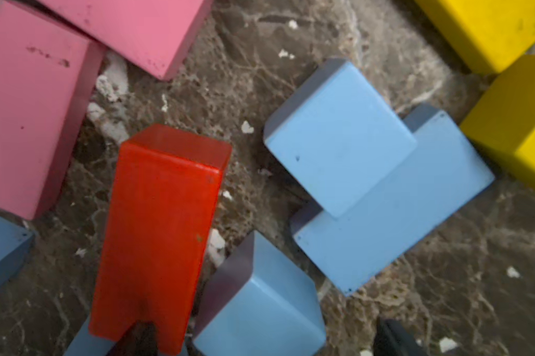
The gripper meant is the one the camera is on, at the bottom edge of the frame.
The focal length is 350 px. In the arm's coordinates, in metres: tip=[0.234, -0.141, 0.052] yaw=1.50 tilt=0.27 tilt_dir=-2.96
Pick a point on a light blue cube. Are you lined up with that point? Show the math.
Light blue cube: pixel (353, 244)
Going straight down, the gripper lands at: (261, 313)
Gap right in the picture ≈ 0.029 m
Gap up in the picture ≈ 0.013 m
Picture right, in the arm's axes = (cos(yaw), sin(yaw)) = (cos(1.50), sin(1.50)) = (0.071, 0.997)
Picture up, in the arm's axes = (-sin(yaw), cos(yaw)) = (-0.997, 0.071)
Move = gap right · picture right + gap up · picture up = 0.029 · (0.071, 0.997) + 0.013 · (-0.997, 0.071) = (-0.011, 0.030) m
New position = tip + move = (0.234, -0.141) + (-0.011, 0.030) = (0.223, -0.111) m
Distance to move = √((-0.011)² + 0.030²) = 0.032 m
Lined up (within 0.02 m)? 0.032 ≥ 0.02, so no
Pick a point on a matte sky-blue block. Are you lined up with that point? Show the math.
Matte sky-blue block: pixel (339, 138)
Going straight down, the gripper lands at: (261, 313)
Gap right in the picture ≈ 0.021 m
Gap up in the picture ≈ 0.050 m
Picture right, in the arm's axes = (cos(yaw), sin(yaw)) = (cos(1.50), sin(1.50)) = (0.071, 0.997)
Picture up, in the arm's axes = (-sin(yaw), cos(yaw)) = (-0.997, 0.071)
Move = gap right · picture right + gap up · picture up = 0.021 · (0.071, 0.997) + 0.050 · (-0.997, 0.071) = (-0.048, 0.024) m
New position = tip + move = (0.234, -0.141) + (-0.048, 0.024) = (0.186, -0.117) m
Distance to move = √((-0.048)² + 0.024²) = 0.054 m
Lined up (within 0.02 m)? 0.054 ≥ 0.02, so no
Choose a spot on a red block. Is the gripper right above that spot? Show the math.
Red block: pixel (172, 164)
Going straight down, the gripper lands at: (261, 313)
Gap right in the picture ≈ -0.024 m
Gap up in the picture ≈ 0.042 m
Picture right, in the arm's axes = (cos(yaw), sin(yaw)) = (cos(1.50), sin(1.50)) = (0.071, 0.997)
Picture up, in the arm's axes = (-sin(yaw), cos(yaw)) = (-0.997, 0.071)
Move = gap right · picture right + gap up · picture up = -0.024 · (0.071, 0.997) + 0.042 · (-0.997, 0.071) = (-0.044, -0.021) m
New position = tip + move = (0.234, -0.141) + (-0.044, -0.021) = (0.190, -0.162) m
Distance to move = √((-0.044)² + (-0.021)²) = 0.049 m
Lined up (within 0.02 m)? 0.049 ≥ 0.02, so no
